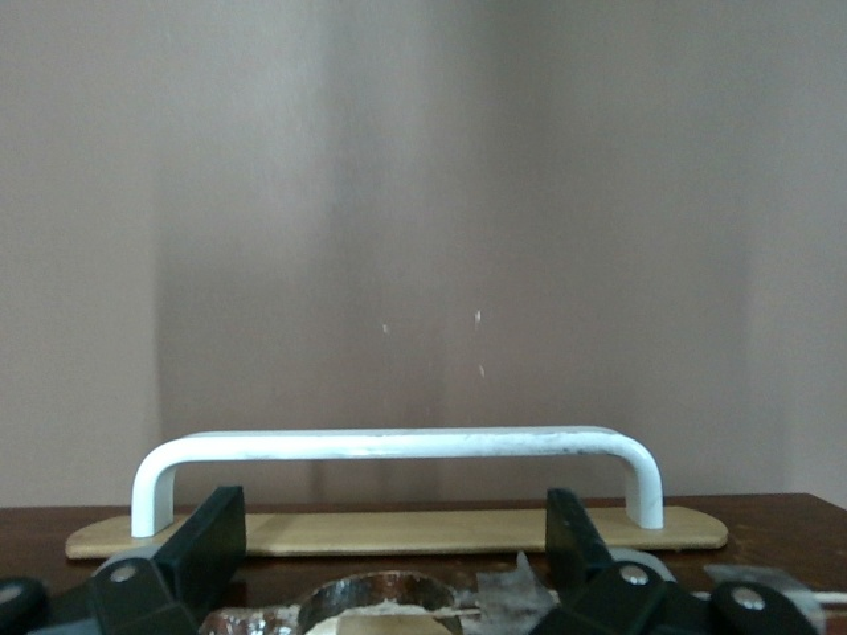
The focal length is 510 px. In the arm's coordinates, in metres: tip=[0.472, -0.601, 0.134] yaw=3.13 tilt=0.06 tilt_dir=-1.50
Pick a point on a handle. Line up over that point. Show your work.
Handle: pixel (397, 443)
Going straight down, the gripper lands at: (397, 504)
Error right in the image ≈ 0.001 m
Error up in the image ≈ 0.021 m
Image right, in the arm's axes = (cos(yaw), sin(yaw)) = (cos(3.13), sin(3.13)) = (-1.000, 0.012)
Image up, in the arm's axes = (-sin(yaw), cos(yaw)) = (-0.012, -1.000)
Move = error right × image right + error up × image up = 0.001 × (-1.000, 0.012) + 0.021 × (-0.012, -1.000) = (-0.001, -0.021) m
Target = tip + move = (0.472, -0.601) + (-0.001, -0.021) = (0.471, -0.622) m
Length of the move = √((-0.001)² + (-0.021)²) = 0.021 m
Lined up already (within 0.02 m)? 0.021 ≥ 0.02, so no
